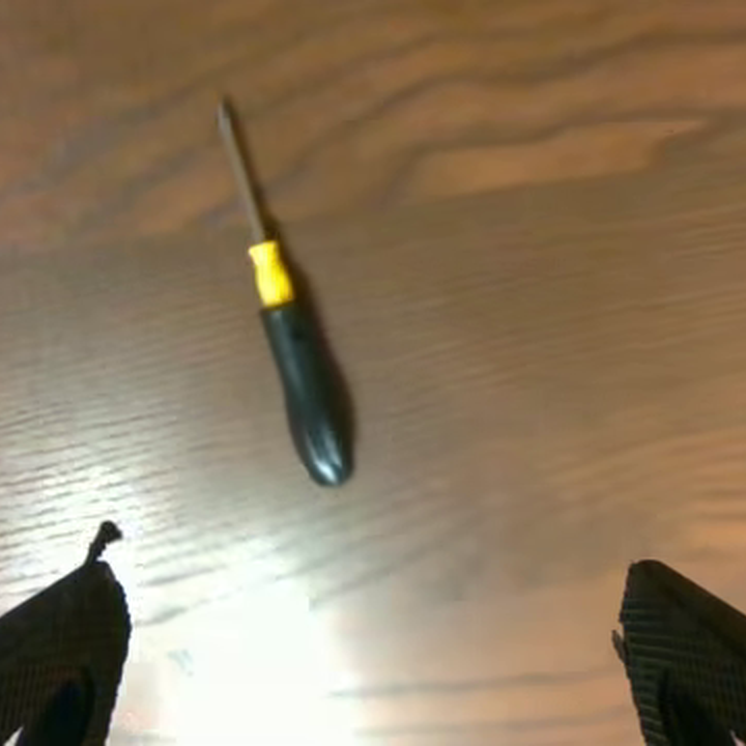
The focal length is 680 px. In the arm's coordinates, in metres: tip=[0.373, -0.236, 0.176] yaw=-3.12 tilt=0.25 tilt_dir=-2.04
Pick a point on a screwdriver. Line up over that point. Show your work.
Screwdriver: at (313, 386)
Spot straight below the gripper: (317, 372)
Gap right in the picture ≈ -0.001 m
Gap up in the picture ≈ -0.005 m
Picture right, in the arm's axes = (cos(yaw), sin(yaw)) = (cos(-3.12), sin(-3.12)) = (-1.000, -0.022)
Picture up, in the arm's axes = (-sin(yaw), cos(yaw)) = (0.022, -1.000)
Move = gap right × picture right + gap up × picture up = -0.001 × (-1.000, -0.022) + (-0.005) × (0.022, -1.000) = (0.001, 0.005) m
Target = tip + move = (0.373, -0.236) + (0.001, 0.005) = (0.374, -0.231) m
Length of the move = √(0.001² + 0.005²) = 0.005 m
Lined up already (within 0.02 m)? 0.005 < 0.02, so yes
